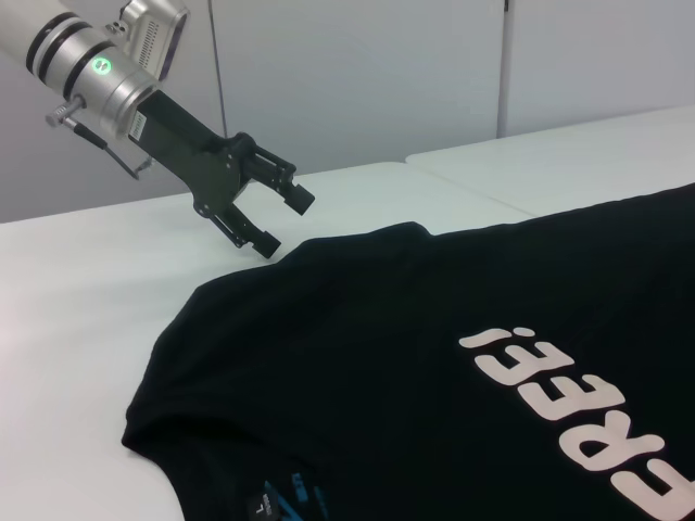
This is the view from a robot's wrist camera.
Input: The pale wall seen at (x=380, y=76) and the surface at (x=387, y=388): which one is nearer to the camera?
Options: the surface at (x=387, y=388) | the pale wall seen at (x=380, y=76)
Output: the surface at (x=387, y=388)
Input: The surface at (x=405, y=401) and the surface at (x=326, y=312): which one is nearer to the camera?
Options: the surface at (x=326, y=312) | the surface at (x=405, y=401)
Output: the surface at (x=405, y=401)
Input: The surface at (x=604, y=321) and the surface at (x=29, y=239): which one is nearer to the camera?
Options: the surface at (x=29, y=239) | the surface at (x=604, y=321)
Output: the surface at (x=604, y=321)
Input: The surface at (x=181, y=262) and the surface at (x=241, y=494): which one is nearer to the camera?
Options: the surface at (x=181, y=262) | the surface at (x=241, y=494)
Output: the surface at (x=241, y=494)
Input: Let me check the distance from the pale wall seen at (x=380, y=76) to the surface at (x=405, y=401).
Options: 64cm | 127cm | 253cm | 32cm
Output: 64cm
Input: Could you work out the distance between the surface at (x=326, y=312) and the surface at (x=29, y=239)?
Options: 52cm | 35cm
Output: 35cm
